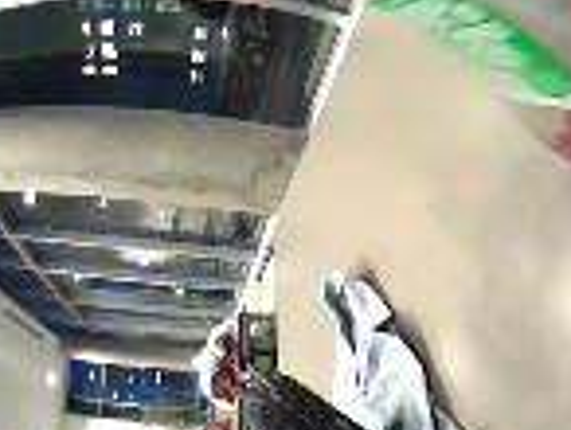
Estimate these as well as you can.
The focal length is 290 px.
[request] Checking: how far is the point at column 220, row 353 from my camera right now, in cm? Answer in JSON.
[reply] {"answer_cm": 171.0}
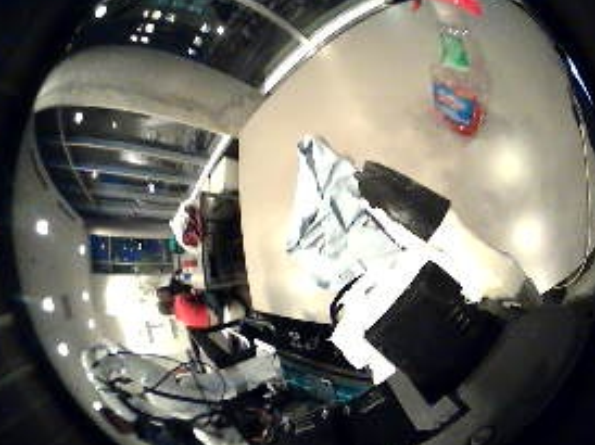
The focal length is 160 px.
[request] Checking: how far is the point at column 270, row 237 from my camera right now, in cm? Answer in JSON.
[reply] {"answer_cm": 59.1}
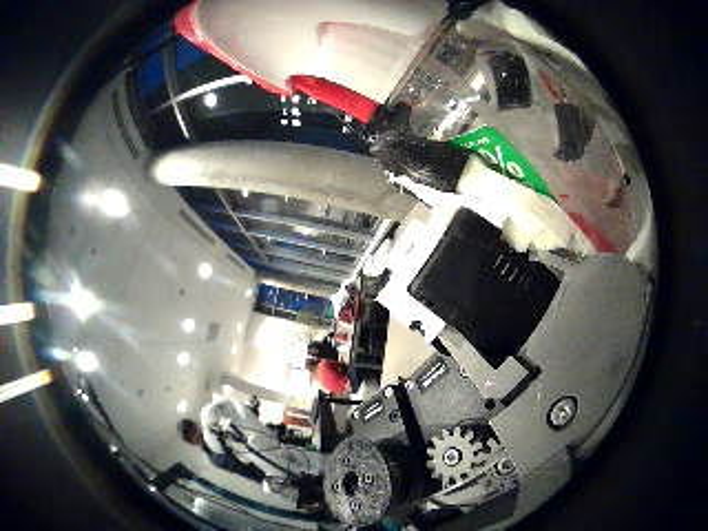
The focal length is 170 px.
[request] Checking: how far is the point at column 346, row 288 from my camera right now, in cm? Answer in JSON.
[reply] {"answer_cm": 192.8}
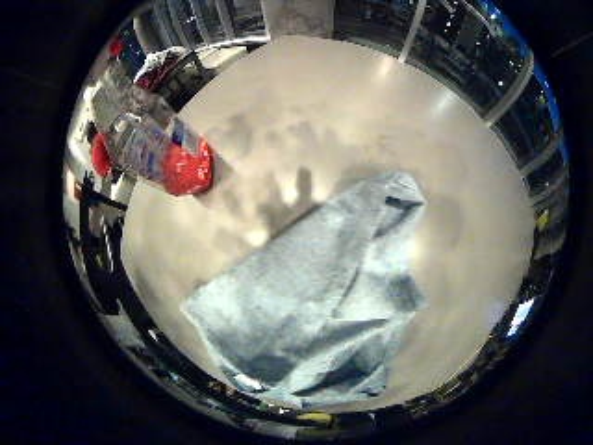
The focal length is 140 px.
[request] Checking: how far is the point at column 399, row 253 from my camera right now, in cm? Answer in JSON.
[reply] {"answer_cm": 13.4}
